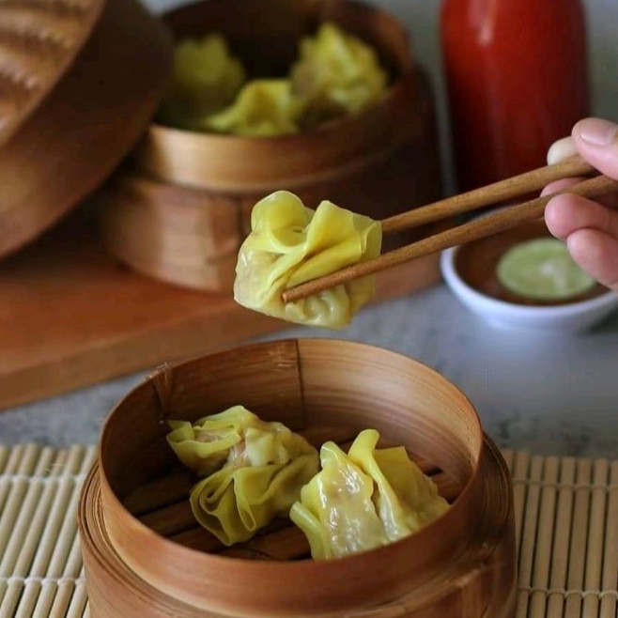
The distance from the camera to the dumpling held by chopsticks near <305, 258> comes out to 62 cm.
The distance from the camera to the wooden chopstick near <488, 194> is 62 cm.
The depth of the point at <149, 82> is 80 cm.
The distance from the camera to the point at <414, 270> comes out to 81 cm.
